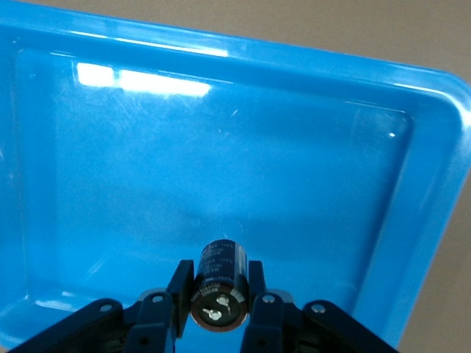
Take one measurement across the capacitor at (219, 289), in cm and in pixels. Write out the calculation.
True size ~ 4.9 cm
Endpoints: (219, 240), (219, 332)
Apparent size = 332 - 240 = 92 px
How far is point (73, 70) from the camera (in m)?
0.196
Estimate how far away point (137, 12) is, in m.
0.185
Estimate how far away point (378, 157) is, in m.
0.202
